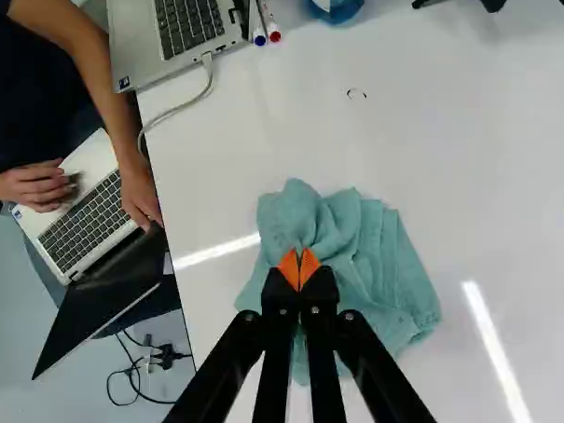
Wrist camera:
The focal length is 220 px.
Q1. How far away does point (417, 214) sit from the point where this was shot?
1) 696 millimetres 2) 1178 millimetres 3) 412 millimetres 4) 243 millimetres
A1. 4)

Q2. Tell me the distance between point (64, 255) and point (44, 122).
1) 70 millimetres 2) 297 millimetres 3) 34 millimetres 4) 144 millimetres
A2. 2)

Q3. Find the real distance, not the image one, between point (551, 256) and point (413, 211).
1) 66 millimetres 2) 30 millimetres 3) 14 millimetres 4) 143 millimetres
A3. 4)

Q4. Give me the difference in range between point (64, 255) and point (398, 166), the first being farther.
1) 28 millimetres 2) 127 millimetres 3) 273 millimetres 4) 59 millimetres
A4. 3)

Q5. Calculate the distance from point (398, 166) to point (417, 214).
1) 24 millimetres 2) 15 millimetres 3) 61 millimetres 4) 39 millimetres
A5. 3)

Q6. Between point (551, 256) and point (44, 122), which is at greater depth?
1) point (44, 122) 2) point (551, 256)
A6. 1)

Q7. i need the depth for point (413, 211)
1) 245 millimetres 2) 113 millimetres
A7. 1)

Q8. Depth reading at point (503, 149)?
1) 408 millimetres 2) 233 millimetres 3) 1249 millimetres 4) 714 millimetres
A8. 2)

